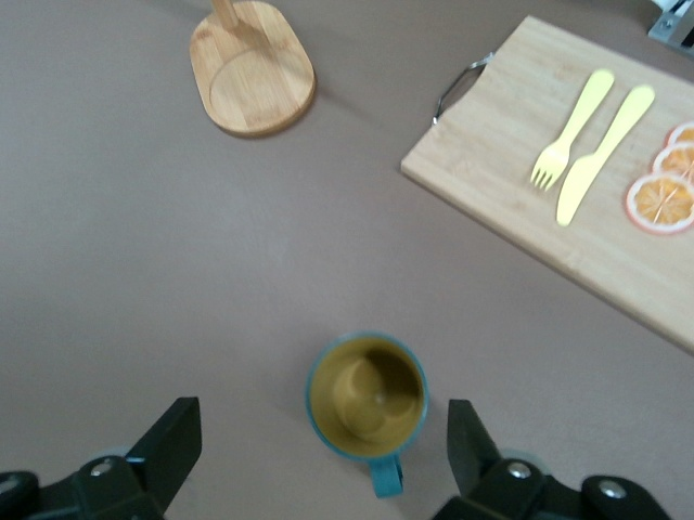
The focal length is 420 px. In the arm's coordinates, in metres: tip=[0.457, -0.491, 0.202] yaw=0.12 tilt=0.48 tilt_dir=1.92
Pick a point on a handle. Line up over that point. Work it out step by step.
Handle: pixel (601, 80)
Going straight down, the gripper lands at: (370, 426)
Error right in the picture: about 0.249 m
Error up in the picture: about 0.322 m
Picture right, in the arm's axes = (cos(yaw), sin(yaw)) = (cos(0.12), sin(0.12)) = (0.993, 0.120)
Picture up, in the arm's axes = (-sin(yaw), cos(yaw)) = (-0.120, 0.993)
Move = error right * picture right + error up * picture up = 0.249 * (0.993, 0.120) + 0.322 * (-0.120, 0.993) = (0.209, 0.350) m
New position = tip + move = (0.457, -0.491) + (0.209, 0.350) = (0.666, -0.141) m
Distance to move = sqrt(0.209^2 + 0.350^2) = 0.408 m
Lined up already (within 0.02 m)? 0.408 >= 0.02, so no
